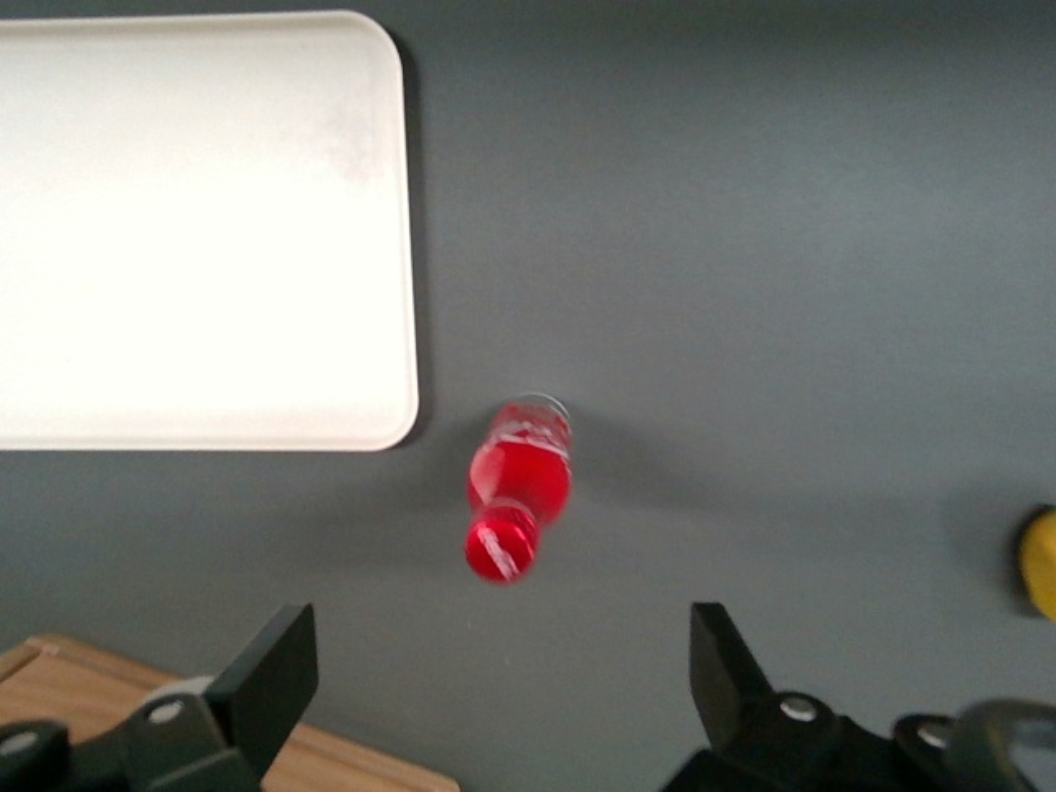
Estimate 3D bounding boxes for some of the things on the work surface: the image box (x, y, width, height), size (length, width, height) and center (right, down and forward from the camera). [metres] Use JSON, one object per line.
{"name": "red soda bottle", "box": [465, 394, 106, 188], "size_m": [0.046, 0.038, 0.190], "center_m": [-0.003, 0.033, 0.331]}

